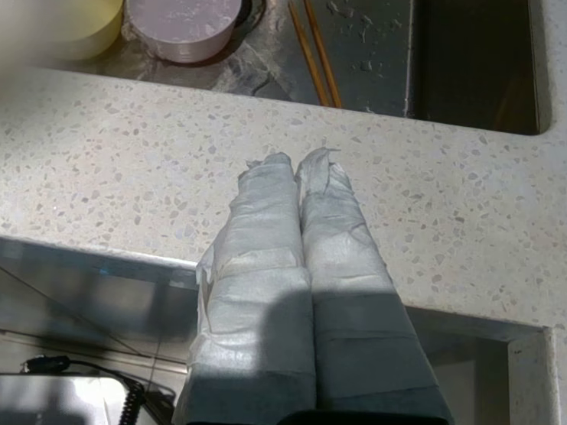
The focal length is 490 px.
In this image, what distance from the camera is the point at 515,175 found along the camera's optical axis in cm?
24.7

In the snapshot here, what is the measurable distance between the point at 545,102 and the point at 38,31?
487mm

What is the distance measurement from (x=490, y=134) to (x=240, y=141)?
12.6cm

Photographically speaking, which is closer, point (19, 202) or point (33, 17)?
point (19, 202)

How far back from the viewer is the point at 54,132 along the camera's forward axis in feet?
0.804

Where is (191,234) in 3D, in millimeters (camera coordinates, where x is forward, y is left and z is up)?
(226, 43, -10)

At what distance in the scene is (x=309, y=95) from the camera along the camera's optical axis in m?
0.530

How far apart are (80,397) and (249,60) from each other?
546mm

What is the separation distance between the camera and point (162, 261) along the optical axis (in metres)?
0.221

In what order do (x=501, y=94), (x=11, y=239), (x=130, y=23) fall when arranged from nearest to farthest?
1. (x=11, y=239)
2. (x=501, y=94)
3. (x=130, y=23)

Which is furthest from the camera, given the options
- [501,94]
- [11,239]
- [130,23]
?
[130,23]

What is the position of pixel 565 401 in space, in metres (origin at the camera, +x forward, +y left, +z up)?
(0.206, -0.112, -0.076)

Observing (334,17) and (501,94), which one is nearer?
(501,94)

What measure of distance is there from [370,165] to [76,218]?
0.471 feet

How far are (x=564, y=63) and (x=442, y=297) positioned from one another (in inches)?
6.13

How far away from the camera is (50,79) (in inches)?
10.17

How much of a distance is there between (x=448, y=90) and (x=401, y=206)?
260 millimetres

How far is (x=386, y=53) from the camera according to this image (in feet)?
1.811

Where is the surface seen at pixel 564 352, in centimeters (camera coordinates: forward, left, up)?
(21.4, -11.6, -5.8)

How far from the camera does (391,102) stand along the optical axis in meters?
0.526

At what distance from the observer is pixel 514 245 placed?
9.12 inches

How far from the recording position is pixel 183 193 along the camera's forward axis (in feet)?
0.769

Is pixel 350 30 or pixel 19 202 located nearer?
pixel 19 202
